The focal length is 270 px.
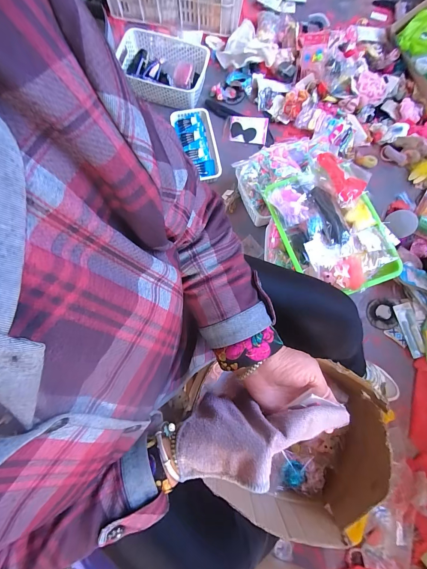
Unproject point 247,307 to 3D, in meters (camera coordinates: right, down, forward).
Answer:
(0.040, 0.026, 0.312)

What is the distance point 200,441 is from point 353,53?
1253 mm

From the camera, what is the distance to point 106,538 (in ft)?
0.865

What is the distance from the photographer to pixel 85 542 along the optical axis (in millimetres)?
263

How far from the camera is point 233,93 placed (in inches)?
38.14

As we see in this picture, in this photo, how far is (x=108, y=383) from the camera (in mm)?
214

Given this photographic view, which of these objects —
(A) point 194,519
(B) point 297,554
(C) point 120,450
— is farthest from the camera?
(B) point 297,554

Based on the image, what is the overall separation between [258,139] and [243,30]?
0.380m

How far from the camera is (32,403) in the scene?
14.6cm

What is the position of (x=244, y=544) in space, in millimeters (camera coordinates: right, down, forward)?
(50, 415, 431)

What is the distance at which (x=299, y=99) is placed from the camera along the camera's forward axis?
90.6 centimetres

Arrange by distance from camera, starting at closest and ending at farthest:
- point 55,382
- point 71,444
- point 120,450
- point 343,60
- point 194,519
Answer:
point 55,382
point 71,444
point 120,450
point 194,519
point 343,60

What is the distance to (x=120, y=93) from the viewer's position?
5.81 inches

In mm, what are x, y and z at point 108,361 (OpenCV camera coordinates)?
(-80, 59, 206)

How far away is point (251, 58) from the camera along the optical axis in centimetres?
91.7

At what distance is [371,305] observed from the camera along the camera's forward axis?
826 mm

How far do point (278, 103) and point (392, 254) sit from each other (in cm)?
66.4

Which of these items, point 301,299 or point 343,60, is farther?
point 343,60

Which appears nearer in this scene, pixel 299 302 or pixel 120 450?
pixel 120 450

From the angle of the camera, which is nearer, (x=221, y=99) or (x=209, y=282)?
(x=209, y=282)

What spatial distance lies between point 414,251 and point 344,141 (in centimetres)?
41.6

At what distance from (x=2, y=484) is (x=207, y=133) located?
1001 mm

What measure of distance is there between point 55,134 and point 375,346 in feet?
2.988
